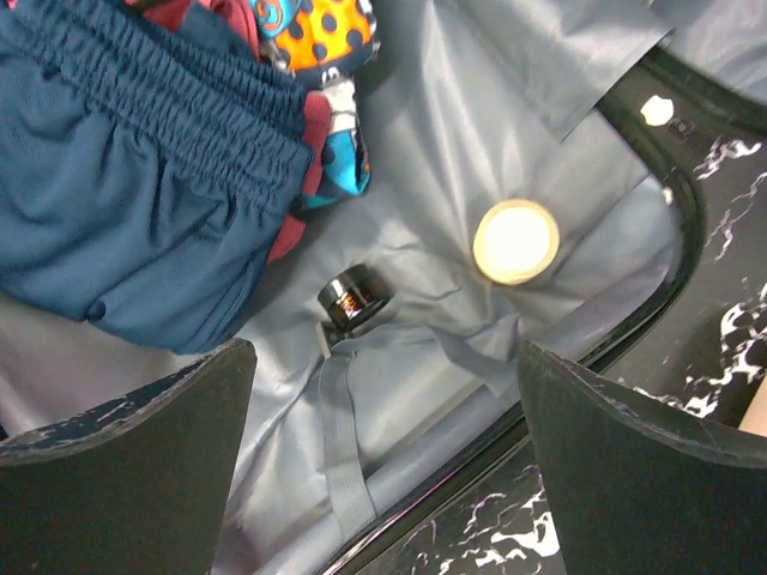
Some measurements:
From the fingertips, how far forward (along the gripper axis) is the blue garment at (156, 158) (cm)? I'd say 13.2cm.
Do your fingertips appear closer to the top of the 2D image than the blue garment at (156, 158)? No.
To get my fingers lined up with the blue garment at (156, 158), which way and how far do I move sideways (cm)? 12.0cm to the left.
